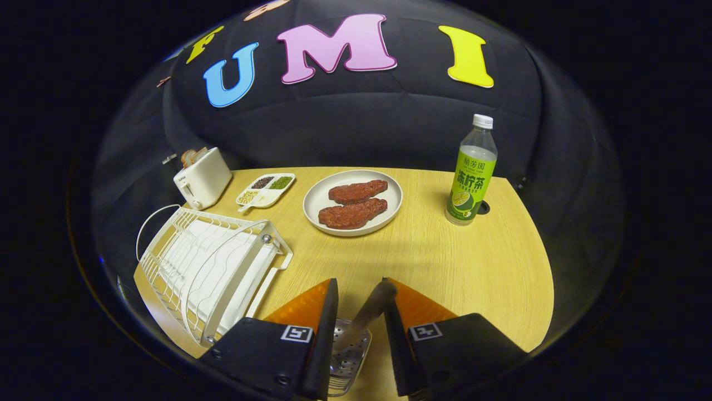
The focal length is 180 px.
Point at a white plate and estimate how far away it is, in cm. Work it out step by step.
Pixel: (317, 201)
Endpoints: (304, 212), (402, 194)
Apparent size = √((402 − 304)² + (212 − 194)²) = 100 px
Physical size ≈ 19.4 cm
Depth = focal length × physical size ÷ apparent size = 180 × 19.4 ÷ 100 = 34.9 cm
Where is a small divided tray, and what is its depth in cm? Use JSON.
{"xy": [265, 196], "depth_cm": 41.3}
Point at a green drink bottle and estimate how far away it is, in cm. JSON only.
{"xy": [478, 149], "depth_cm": 19.9}
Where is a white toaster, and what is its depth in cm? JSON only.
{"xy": [211, 180], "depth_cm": 42.8}
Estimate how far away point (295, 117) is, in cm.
48.3
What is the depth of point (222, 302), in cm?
13.8
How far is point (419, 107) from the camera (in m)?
0.414
